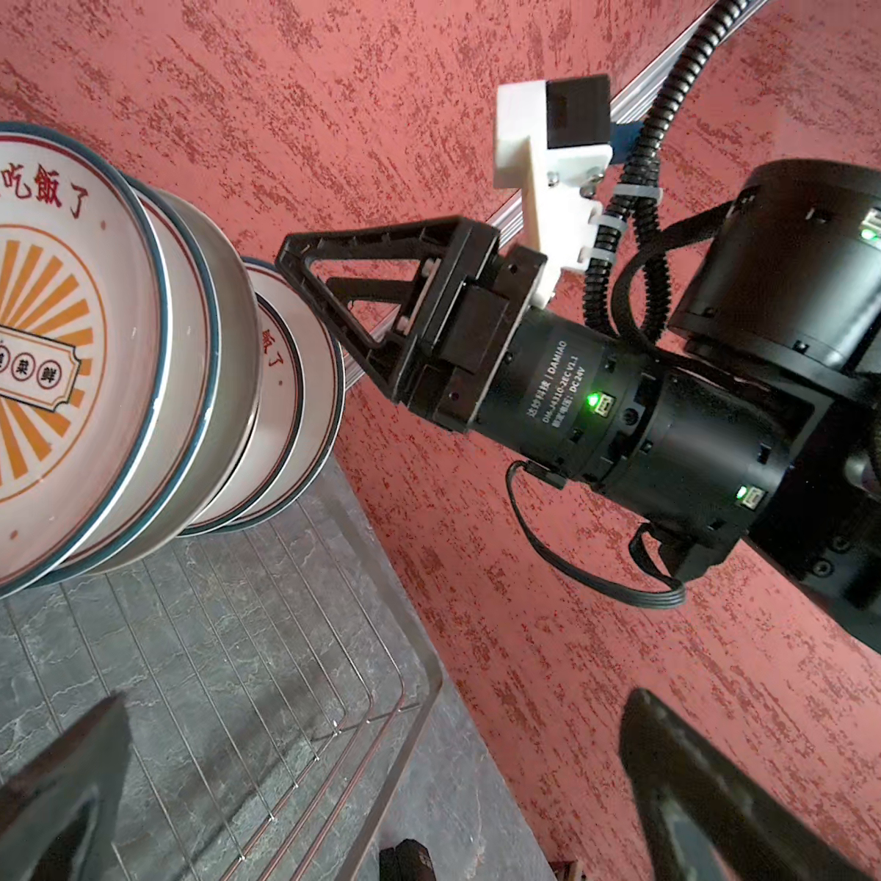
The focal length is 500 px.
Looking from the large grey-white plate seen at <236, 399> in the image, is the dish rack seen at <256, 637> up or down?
down
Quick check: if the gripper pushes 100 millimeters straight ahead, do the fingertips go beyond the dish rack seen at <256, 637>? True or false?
false
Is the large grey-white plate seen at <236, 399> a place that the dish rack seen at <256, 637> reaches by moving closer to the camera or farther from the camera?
closer
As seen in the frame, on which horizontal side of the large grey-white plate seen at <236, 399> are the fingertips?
right
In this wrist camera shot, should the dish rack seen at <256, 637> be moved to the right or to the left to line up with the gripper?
right
